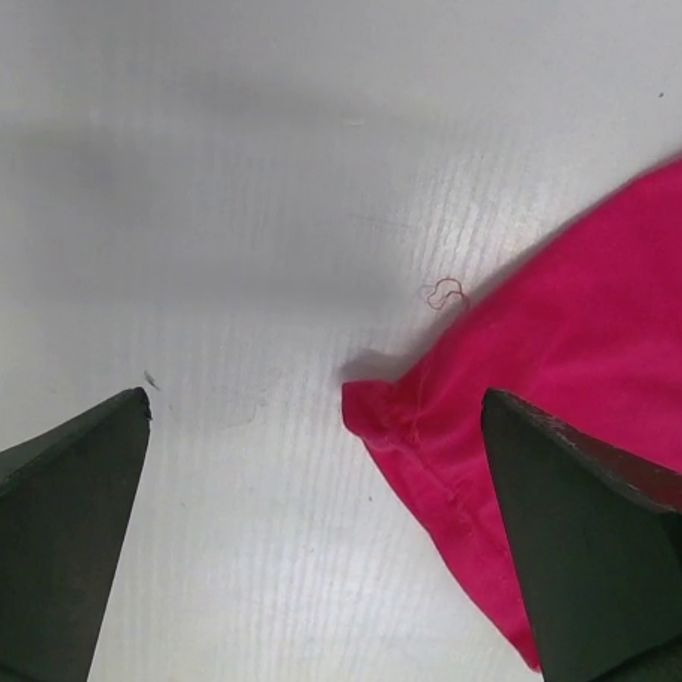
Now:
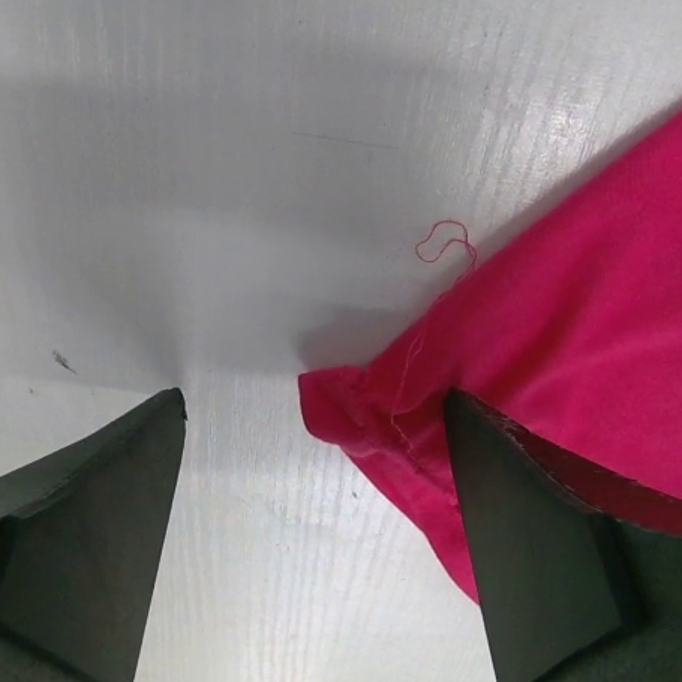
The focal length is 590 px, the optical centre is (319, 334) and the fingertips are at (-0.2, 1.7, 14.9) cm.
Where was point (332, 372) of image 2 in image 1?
[368, 384]
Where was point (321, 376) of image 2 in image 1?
[360, 387]
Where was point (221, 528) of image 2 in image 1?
[257, 530]
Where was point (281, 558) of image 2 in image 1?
[306, 559]
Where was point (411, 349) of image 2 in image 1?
[424, 370]
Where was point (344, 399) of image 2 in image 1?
[375, 405]
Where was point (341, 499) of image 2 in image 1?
[359, 503]
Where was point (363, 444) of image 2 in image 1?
[385, 440]
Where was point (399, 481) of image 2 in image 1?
[410, 478]
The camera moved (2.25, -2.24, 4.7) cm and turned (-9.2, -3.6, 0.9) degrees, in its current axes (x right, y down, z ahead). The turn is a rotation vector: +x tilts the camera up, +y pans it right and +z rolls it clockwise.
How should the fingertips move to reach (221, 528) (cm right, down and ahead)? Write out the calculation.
In image 1: (257, 530)
Lens distortion: small
Corrected for the turn = (257, 530) rotated by (9.2, 3.6, -0.9) degrees = (298, 429)
Shift in y = 429 - 528 = -99 px
Pixels from centre = 429 - 334 = 95 px
Depth = (focal length * move down - pixels from centre * move ahead) / shift = (590 * (-2.24) - 95 * 4.7) / (-99) = (-1321.6 - 446.5) / (-99) = -1768.1 / (-99) = 17.9 cm
Right of the camera = (x - centre x) * depth / focal length = (221 - 319) * 17.9 / 590 = -3.0 cm
Down from the camera = (y - centre y) * depth / focal length = (528 - 334) * 17.9 / 590 = 5.9 cm
Offset = (right, down, depth) - fingertips = (-3.0, 5.9, 17.9) - (-0.2, 1.7, 14.9) = (-2.8, 4.2, 3.0) cm
Would closing now pinch that exact spot? no
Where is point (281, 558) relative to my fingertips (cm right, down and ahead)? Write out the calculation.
In image 1: (306, 559)
Lens distortion: small
Corrected for the turn = (306, 559) rotated by (9.2, 3.6, -0.9) degrees = (346, 456)
Shift in y = 456 - 558 = -102 px
Pixels from centre = 456 - 334 = 122 px
Depth = (focal length * move down - pixels from centre * move ahead) / shift = (590 * (-2.24) - 122 * 4.7) / (-102) = (-1321.6 - 573.4) / (-102) = -1895 / (-102) = 18.6 cm
Right of the camera = (x - centre x) * depth / focal length = (281 - 319) * 18.6 / 590 = -1.2 cm
Down from the camera = (y - centre y) * depth / focal length = (558 - 334) * 18.6 / 590 = 7.1 cm
Offset = (right, down, depth) - fingertips = (-1.2, 7.1, 18.6) - (-0.2, 1.7, 14.9) = (-1.0, 5.4, 3.7) cm
Would closing now pinch that exact spot? no
